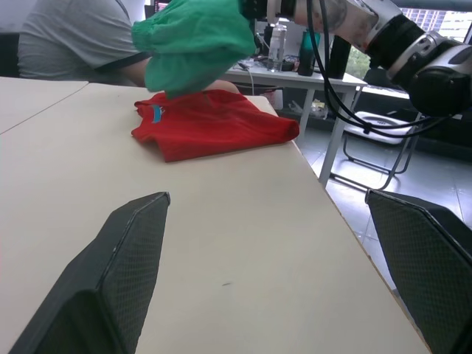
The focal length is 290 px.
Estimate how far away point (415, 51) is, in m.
0.324
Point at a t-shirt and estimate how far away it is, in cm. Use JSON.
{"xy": [72, 40], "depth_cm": 81.7}
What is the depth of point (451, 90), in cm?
28.6
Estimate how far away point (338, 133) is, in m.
1.214
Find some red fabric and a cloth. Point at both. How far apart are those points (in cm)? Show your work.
Red fabric: at (212, 122), depth: about 42.4 cm
Cloth: at (197, 38), depth: about 39.3 cm
Gap in the image plane: about 10.9 cm
Depth gap = 42.4 - 39.3 = 3.1 cm
Total distance = sqrt(gap in the image plane^2 + depth gap^2) = sqrt(10.9^2 + 3.1^2) = 11.3 cm
